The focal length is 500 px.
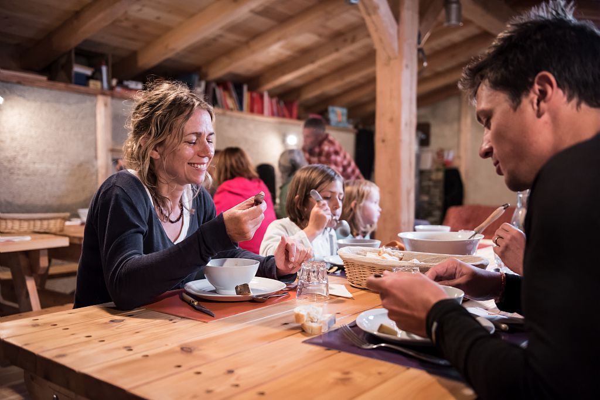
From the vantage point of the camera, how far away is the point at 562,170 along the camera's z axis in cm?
72

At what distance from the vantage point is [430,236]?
6.75 ft

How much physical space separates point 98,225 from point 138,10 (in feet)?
12.4

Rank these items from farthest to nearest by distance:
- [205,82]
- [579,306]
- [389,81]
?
[205,82] → [389,81] → [579,306]

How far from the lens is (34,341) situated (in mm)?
1031

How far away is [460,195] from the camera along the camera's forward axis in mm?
9133

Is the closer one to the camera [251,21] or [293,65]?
[251,21]

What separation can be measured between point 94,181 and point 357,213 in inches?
129

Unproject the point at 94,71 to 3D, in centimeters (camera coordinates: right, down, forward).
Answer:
(-215, -134, 521)

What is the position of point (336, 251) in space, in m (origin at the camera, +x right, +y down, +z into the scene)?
(0.19, 0.27, 2.60)

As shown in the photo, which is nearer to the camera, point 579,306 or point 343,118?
point 579,306

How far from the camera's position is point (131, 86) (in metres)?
5.44

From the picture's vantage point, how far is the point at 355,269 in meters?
1.56

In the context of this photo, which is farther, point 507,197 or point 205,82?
point 507,197

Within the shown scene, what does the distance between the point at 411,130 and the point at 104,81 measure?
321 cm

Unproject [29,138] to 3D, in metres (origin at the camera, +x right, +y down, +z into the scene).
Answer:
(-2.53, -0.57, 4.64)

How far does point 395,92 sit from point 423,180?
556cm

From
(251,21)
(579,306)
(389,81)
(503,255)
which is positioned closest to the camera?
(579,306)

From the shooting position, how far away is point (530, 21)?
93 cm

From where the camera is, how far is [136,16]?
15.6ft

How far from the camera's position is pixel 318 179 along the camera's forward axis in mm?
2439

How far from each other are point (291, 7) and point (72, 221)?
3023 mm

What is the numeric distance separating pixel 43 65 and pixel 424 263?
4858 millimetres
